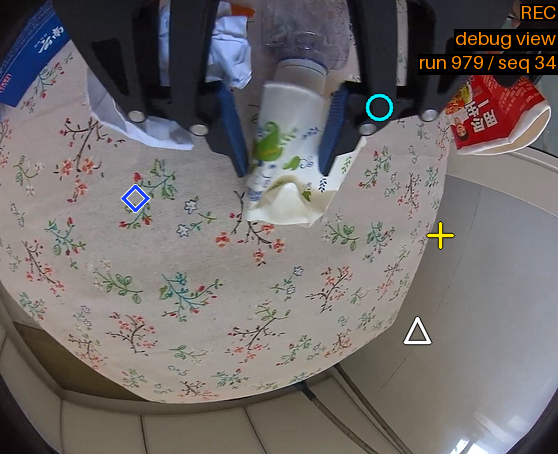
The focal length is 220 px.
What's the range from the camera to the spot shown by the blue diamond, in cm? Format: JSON {"result_cm": 11.8}
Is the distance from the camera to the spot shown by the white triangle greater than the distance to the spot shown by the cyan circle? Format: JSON {"result": true}
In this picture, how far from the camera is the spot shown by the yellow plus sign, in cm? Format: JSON {"result_cm": 40.5}
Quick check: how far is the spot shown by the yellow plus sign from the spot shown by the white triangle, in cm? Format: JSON {"result_cm": 26.3}
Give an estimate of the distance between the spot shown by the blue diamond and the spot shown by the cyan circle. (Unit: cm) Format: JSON {"result_cm": 14.6}
